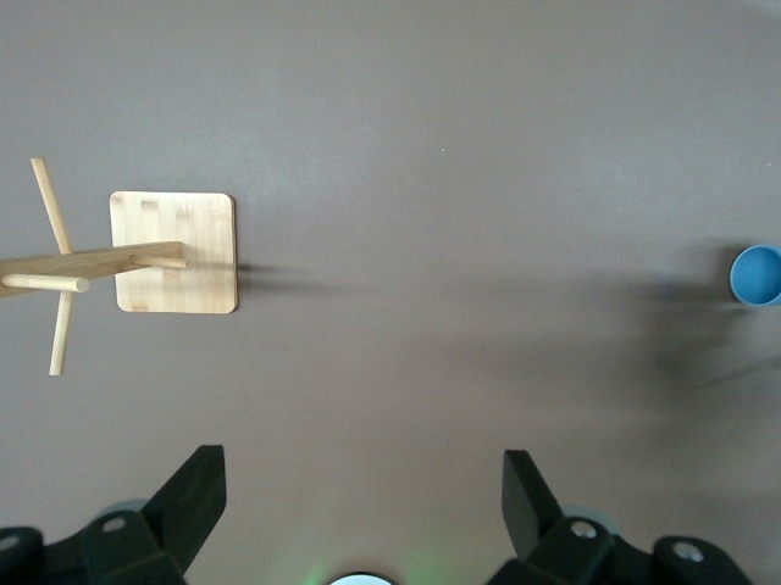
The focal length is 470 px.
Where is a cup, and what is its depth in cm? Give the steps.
Pixel: (757, 274)
Endpoints: (754, 245), (754, 306)
Size in pixels = 306 - 245 = 61 px
Physical size: about 8.2 cm
Distance = focal length * physical size / size in pixels = 470 * 8.2 / 61 = 63.2 cm
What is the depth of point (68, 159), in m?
0.614
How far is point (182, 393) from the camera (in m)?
0.667
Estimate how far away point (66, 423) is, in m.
0.673
